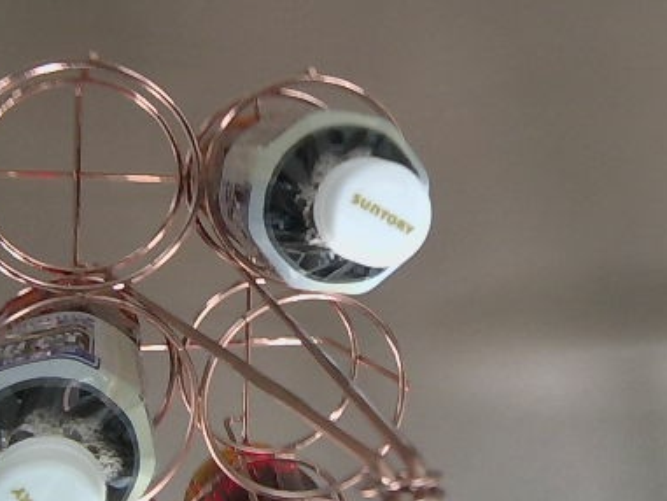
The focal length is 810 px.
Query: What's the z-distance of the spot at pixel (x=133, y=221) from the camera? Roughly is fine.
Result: 52 cm
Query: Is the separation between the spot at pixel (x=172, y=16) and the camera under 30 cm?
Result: no
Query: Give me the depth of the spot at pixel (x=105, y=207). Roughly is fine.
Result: 52 cm
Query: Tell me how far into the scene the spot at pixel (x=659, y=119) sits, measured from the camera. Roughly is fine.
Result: 60 cm
